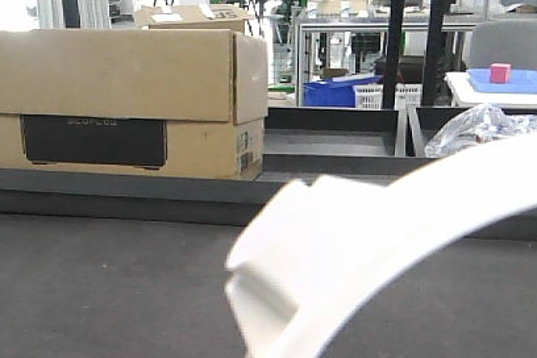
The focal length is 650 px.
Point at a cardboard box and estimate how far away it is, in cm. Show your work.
Position in the image: (83, 100)
Endpoints: (106, 173), (107, 31)
Size in the image = √((107 - 106)² + (173 - 31)²) = 142 px
Physical size ≈ 21.6 cm
Distance = focal length · physical size / size in the image = 650 · 21.6 / 142 = 98.9 cm
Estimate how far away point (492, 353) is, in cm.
69.6
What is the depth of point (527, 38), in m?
2.654
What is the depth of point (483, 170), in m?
0.085
